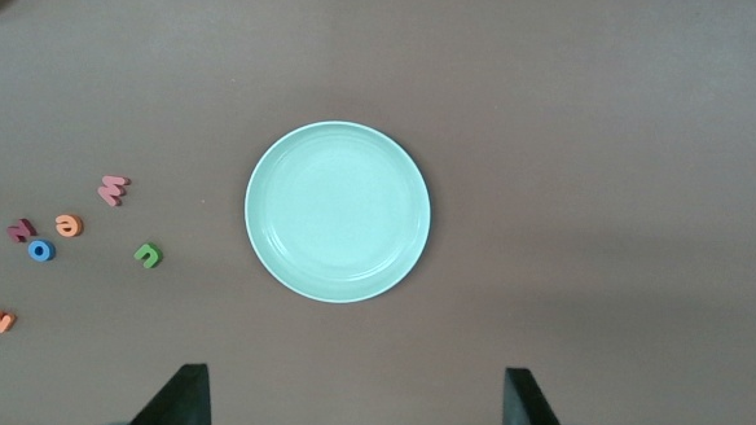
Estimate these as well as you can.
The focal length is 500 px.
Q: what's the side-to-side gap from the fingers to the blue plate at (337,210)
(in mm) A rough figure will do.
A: left by 48
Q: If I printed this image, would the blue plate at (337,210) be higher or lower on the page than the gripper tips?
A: higher
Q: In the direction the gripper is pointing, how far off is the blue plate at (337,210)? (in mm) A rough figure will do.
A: 392
